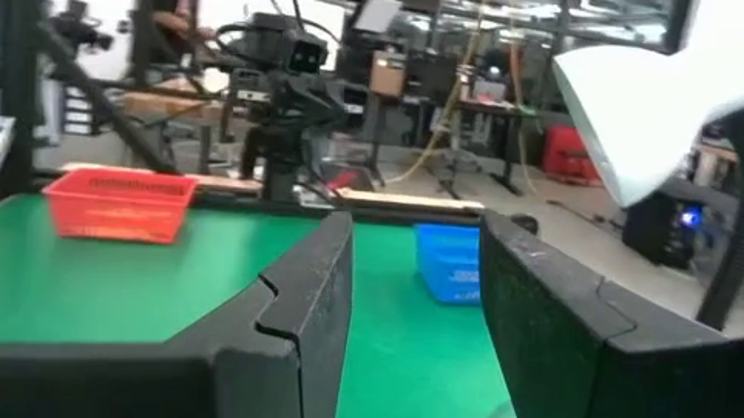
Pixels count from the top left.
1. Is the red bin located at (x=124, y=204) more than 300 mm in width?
no
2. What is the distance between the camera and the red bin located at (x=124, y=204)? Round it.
I'd say 57 cm.
